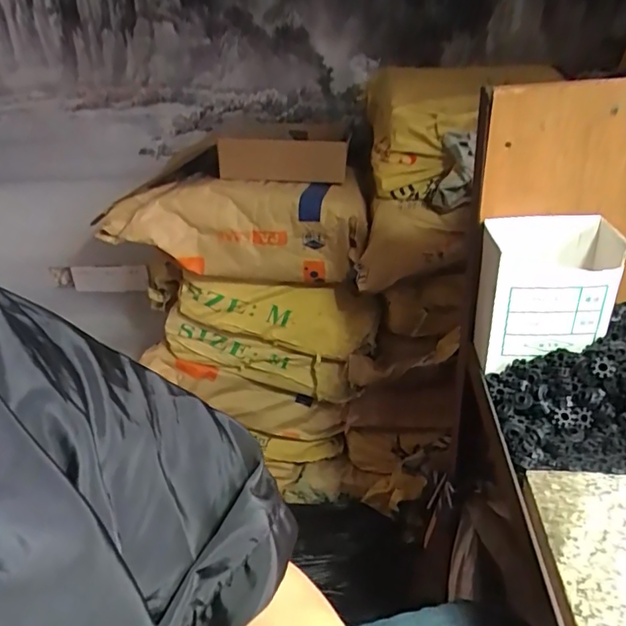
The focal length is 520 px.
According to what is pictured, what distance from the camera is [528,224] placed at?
1.771 ft

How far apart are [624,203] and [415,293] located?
54.8cm

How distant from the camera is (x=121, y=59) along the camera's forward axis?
1.41 meters

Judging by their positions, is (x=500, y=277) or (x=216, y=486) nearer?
(x=216, y=486)

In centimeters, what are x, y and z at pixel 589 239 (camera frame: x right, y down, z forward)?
(29.4, -7.8, 54.8)

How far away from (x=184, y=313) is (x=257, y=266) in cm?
25.1

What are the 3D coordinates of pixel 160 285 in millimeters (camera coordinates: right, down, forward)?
(-406, -73, 1374)

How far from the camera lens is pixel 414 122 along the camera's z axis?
1.03m

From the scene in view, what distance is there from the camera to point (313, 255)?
106.3cm

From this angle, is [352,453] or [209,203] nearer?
[209,203]

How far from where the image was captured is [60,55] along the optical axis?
1.42 metres

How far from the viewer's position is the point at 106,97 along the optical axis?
1.47m

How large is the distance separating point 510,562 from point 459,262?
0.53 meters

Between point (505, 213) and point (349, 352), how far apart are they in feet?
2.02

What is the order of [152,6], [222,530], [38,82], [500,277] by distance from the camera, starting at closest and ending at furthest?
[222,530] → [500,277] → [152,6] → [38,82]

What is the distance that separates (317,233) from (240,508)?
81.3 centimetres

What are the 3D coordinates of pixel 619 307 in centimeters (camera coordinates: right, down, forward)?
(33.9, -0.6, 57.3)

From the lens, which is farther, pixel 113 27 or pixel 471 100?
pixel 113 27

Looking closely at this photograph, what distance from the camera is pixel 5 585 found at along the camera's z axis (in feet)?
0.49

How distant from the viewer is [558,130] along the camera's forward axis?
1.597ft

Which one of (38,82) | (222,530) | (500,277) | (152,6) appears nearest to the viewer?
(222,530)

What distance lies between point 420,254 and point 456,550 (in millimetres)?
512

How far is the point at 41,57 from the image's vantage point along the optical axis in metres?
1.42
